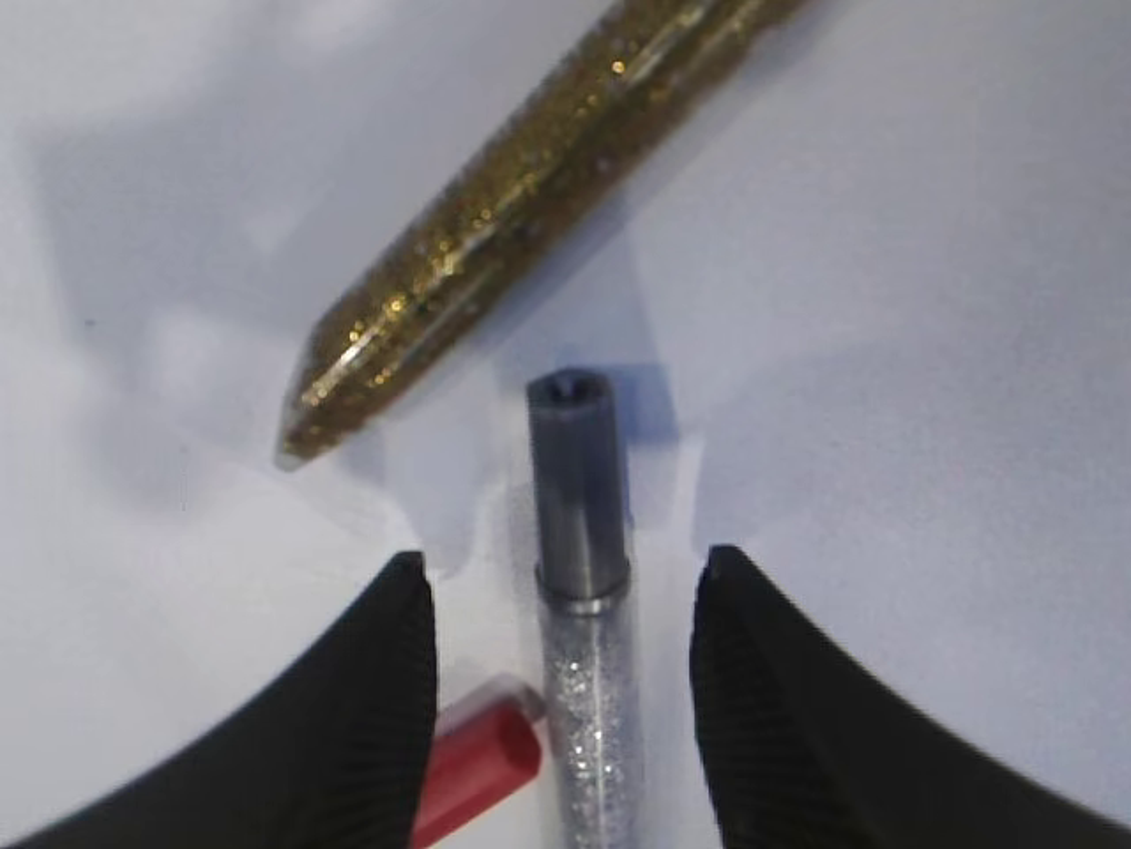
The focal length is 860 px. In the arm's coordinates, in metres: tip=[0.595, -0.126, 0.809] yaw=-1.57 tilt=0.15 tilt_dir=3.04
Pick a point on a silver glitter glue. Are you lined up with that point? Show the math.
Silver glitter glue: at (584, 584)
Spot straight below the gripper: (561, 574)
Offset right in the image ≈ 0.003 m
Offset up in the image ≈ 0.001 m
Image right, in the arm's axes = (cos(yaw), sin(yaw)) = (cos(-1.57), sin(-1.57)) = (0.001, -1.000)
Image up, in the arm's axes = (-sin(yaw), cos(yaw)) = (1.000, 0.001)
Move = offset right × image right + offset up × image up = 0.003 × (0.001, -1.000) + 0.001 × (1.000, 0.001) = (0.001, -0.003) m
Goal = tip + move = (0.595, -0.126) + (0.001, -0.003) = (0.596, -0.129) m
Distance to move = √(0.001² + (-0.003)²) = 0.003 m
Lined up (within 0.02 m)? 0.003 < 0.02, so yes
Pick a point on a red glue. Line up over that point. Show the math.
Red glue: at (472, 768)
Spot straight below the gripper: (561, 574)
Offset right in the image ≈ -0.014 m
Offset up in the image ≈ -0.040 m
Image right, in the arm's axes = (cos(yaw), sin(yaw)) = (cos(-1.57), sin(-1.57)) = (0.001, -1.000)
Image up, in the arm's axes = (-sin(yaw), cos(yaw)) = (1.000, 0.001)
Move = offset right × image right + offset up × image up = -0.014 × (0.001, -1.000) + (-0.040) × (1.000, 0.001) = (-0.040, 0.014) m
Goal = tip + move = (0.595, -0.126) + (-0.040, 0.014) = (0.555, -0.112) m
Distance to move = √((-0.040)² + 0.014²) = 0.042 m
Lined up already (within 0.02 m)? 0.042 ≥ 0.02, so no
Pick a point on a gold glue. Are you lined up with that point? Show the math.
Gold glue: at (511, 197)
Spot straight below the gripper: (561, 574)
Offset right in the image ≈ -0.006 m
Offset up in the image ≈ 0.054 m
Image right, in the arm's axes = (cos(yaw), sin(yaw)) = (cos(-1.57), sin(-1.57)) = (0.001, -1.000)
Image up, in the arm's axes = (-sin(yaw), cos(yaw)) = (1.000, 0.001)
Move = offset right × image right + offset up × image up = -0.006 × (0.001, -1.000) + 0.054 × (1.000, 0.001) = (0.054, 0.006) m
Goal = tip + move = (0.595, -0.126) + (0.054, 0.006) = (0.649, -0.120) m
Distance to move = √(0.054² + 0.006²) = 0.054 m
Lined up (within 0.02 m)? 0.054 ≥ 0.02, so no
